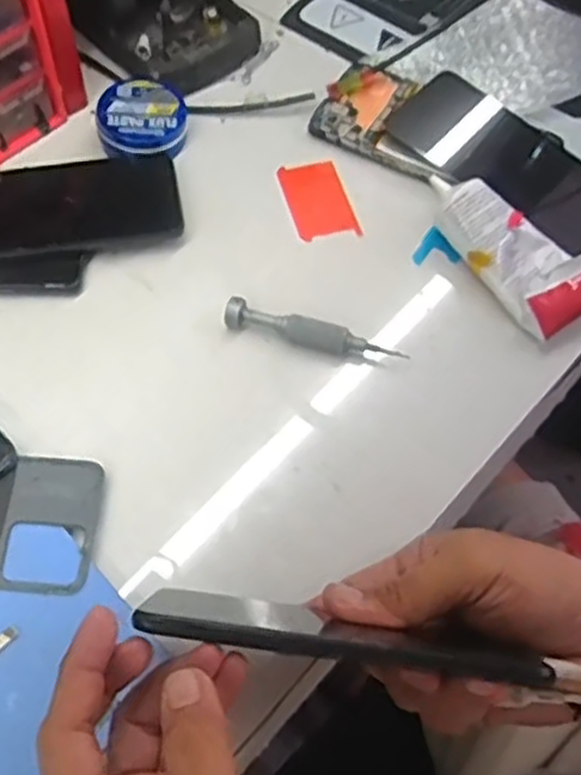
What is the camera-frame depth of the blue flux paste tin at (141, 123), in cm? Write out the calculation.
Edge pixels: (94, 117), (187, 117)
True size parallel to the image plane ~ 6.6 cm
Size in pixels = 187 - 94 = 93 px
Focal length ~ 780 px
Distance = focal length * true size / size in pixels = 780 * 6.6 / 93 = 55.4 cm
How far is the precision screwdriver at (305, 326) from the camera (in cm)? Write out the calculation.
Edge pixels: (224, 311), (408, 357)
True size parallel to the image plane ~ 11.3 cm
Size in pixels = sqrt((408 - 224)**2 + (357 - 311)**2) = 190 px
Distance = focal length * true size / size in pixels = 780 * 11.3 / 190 = 46.4 cm
